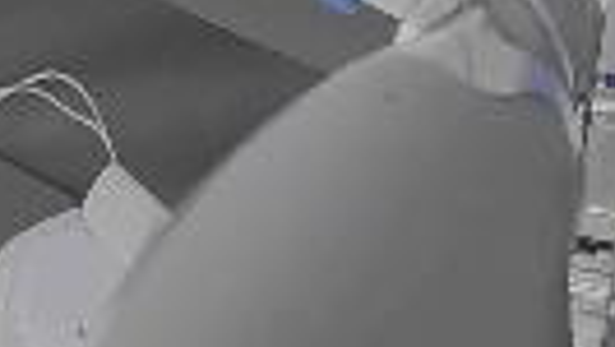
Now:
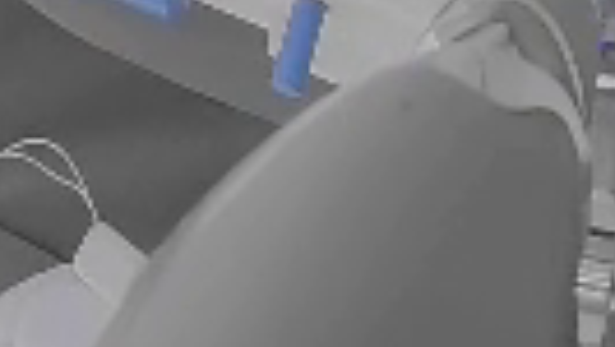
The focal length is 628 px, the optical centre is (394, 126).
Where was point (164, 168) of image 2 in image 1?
[188, 111]
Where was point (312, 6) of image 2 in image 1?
out of view
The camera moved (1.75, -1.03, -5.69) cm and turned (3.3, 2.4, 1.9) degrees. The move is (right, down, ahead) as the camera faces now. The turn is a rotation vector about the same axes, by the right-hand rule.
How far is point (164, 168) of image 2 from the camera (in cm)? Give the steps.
In image 1: (188, 111)
Lens distortion: too large to triangulate
Depth ≈ 130.7 cm
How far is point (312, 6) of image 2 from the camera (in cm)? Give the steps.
In image 1: out of view, so can't triangulate
Depth ≈ 27.7 cm
